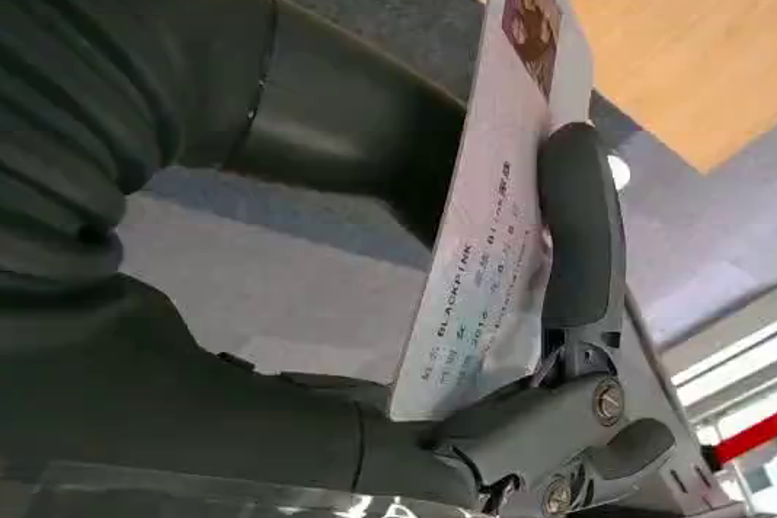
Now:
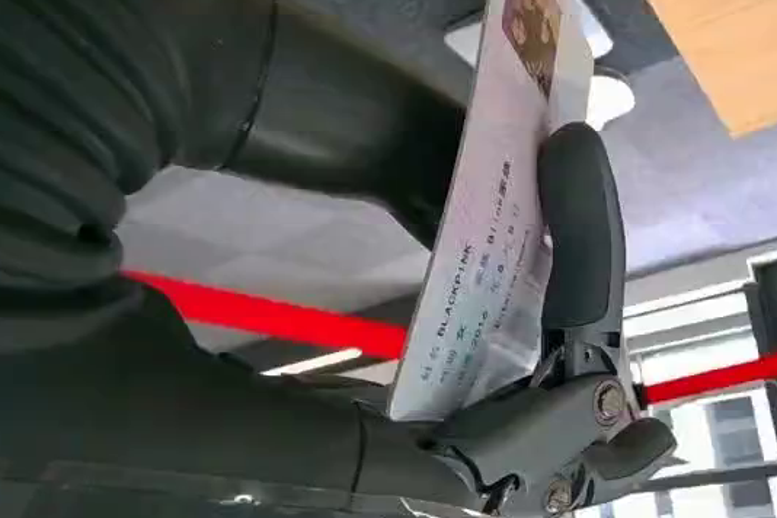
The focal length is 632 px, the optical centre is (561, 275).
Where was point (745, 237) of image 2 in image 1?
out of view
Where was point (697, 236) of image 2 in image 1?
[733, 283]
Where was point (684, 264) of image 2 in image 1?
[730, 314]
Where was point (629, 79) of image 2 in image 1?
[618, 152]
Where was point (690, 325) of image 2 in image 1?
[754, 373]
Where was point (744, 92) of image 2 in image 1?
[696, 128]
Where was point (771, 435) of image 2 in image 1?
out of view
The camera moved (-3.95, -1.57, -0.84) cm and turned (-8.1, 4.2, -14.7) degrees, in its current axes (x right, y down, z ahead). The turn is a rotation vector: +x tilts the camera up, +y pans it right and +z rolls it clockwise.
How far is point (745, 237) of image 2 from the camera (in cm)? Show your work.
Match in image 1: out of view, so can't triangulate
Depth: about 309.4 cm
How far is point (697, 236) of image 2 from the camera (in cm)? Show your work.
Match in image 1: (733, 283)
Lens distortion: small
Corrected for the turn = (733, 283) rotated by (8.1, -4.2, 14.7) degrees = (689, 232)
Parallax in x = 689 - 697 = -8 px, too small to triangulate
Depth: about 299.6 cm
